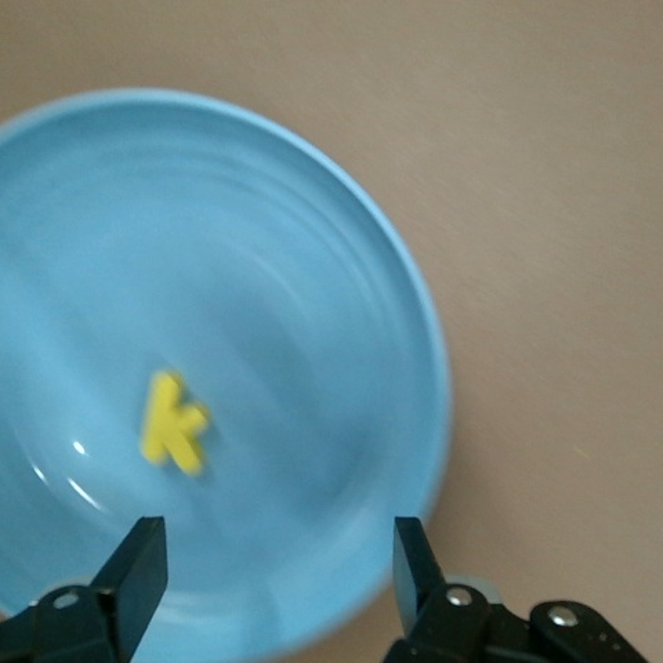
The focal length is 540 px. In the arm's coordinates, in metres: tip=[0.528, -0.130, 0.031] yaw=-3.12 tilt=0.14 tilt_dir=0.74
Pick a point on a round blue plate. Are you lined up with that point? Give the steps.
Round blue plate: pixel (32, 276)
Going straight down, the gripper lands at: (294, 486)
Error right in the picture: about -0.096 m
Error up in the picture: about 0.079 m
Picture right, in the arm's axes = (cos(yaw), sin(yaw)) = (cos(-3.12), sin(-3.12)) = (-1.000, -0.022)
Picture up, in the arm's axes = (-sin(yaw), cos(yaw)) = (0.022, -1.000)
Move = error right * picture right + error up * picture up = -0.096 * (-1.000, -0.022) + 0.079 * (0.022, -1.000) = (0.098, -0.077) m
Goal = tip + move = (0.528, -0.130) + (0.098, -0.077) = (0.626, -0.207) m
Length of the move = sqrt(0.098^2 + (-0.077)^2) = 0.125 m
Lined up (within 0.02 m)? 0.125 >= 0.02, so no
